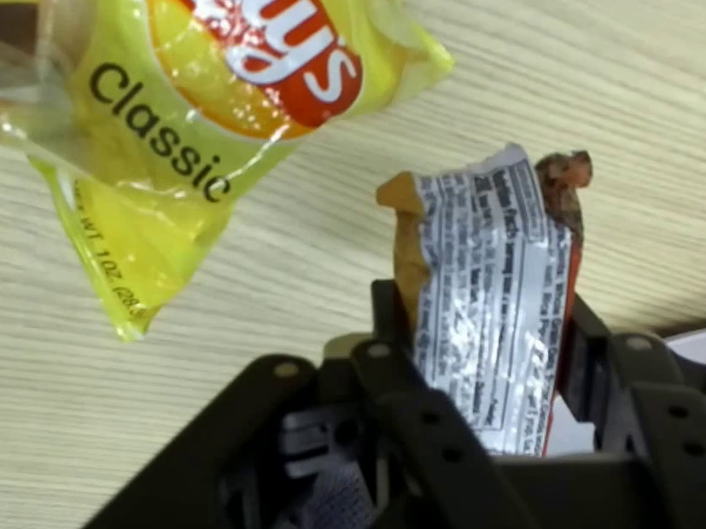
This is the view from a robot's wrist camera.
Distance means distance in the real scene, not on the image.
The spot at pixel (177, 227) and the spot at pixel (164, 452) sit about 3.2 inches from each other.
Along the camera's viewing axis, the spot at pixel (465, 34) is 8.5 inches out.
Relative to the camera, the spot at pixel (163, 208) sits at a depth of 6.3 inches.
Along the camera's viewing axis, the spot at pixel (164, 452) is 3.9 inches out.
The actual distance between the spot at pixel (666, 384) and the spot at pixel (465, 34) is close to 5.8 inches.
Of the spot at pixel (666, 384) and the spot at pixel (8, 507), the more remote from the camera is the spot at pixel (8, 507).
